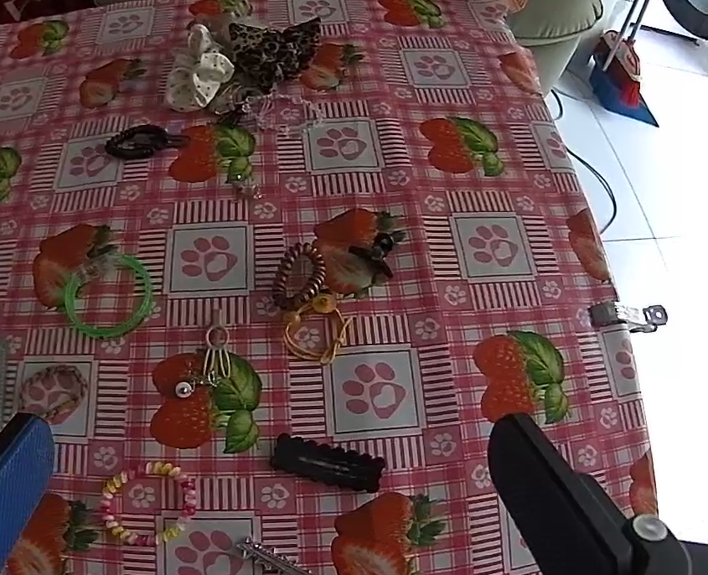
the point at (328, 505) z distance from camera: 349 mm
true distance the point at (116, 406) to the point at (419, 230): 296 mm
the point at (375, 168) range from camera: 485 mm
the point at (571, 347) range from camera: 426 mm
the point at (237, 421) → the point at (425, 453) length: 143 mm
